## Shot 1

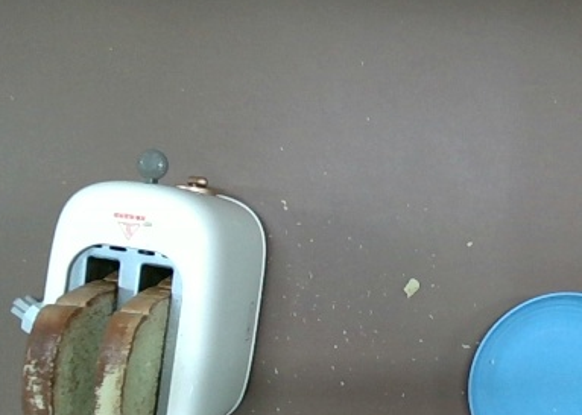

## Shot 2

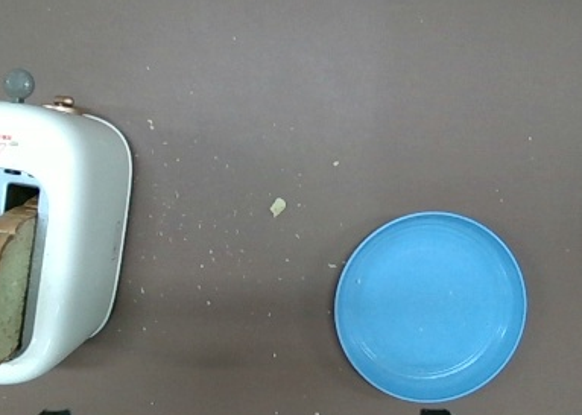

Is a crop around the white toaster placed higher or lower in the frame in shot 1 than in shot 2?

Lower

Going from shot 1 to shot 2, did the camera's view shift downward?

Yes

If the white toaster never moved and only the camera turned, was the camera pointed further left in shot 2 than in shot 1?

No

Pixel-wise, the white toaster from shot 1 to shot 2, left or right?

Left

